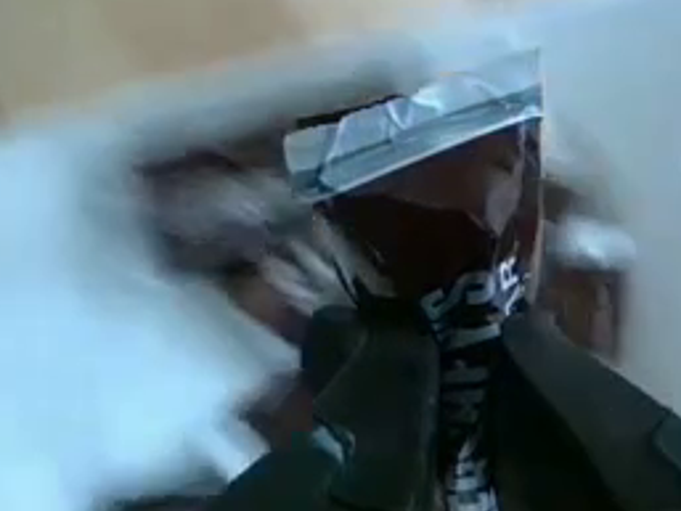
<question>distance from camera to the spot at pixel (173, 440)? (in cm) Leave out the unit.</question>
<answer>21.5</answer>
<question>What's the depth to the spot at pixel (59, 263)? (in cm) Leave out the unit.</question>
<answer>20.5</answer>
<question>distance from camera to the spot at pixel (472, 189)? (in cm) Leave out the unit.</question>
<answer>9.1</answer>
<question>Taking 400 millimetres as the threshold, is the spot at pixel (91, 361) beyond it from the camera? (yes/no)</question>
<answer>No.</answer>
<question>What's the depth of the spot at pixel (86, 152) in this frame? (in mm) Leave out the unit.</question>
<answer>207</answer>
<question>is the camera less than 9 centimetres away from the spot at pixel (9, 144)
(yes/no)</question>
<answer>No.</answer>
